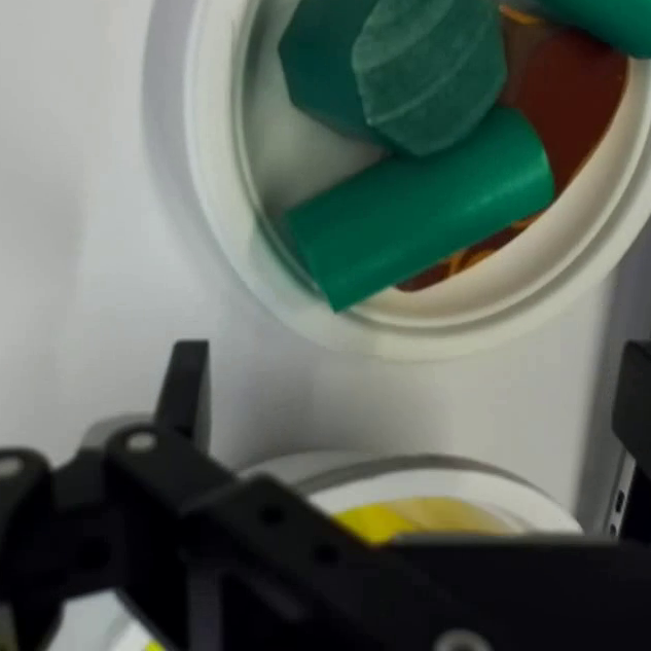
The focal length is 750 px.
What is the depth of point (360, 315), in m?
0.22
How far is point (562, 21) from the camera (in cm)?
20.6
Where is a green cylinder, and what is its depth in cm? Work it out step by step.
Location: (412, 210)
Edges: (305, 265), (541, 144)
Apparent size = √((541 − 305)² + (265 − 144)²) = 265 px
Physical size ≈ 6.3 cm
Distance = focal length × physical size ÷ apparent size = 750 × 6.3 ÷ 265 = 17.8 cm
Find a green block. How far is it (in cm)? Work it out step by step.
Location: (390, 47)
Edges: (286, 80), (503, 50)
Apparent size = √((503 − 286)² + (80 − 50)²) = 219 px
Physical size ≈ 5.0 cm
Distance = focal length × physical size ÷ apparent size = 750 × 5.0 ÷ 219 = 17.1 cm
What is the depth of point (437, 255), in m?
0.19
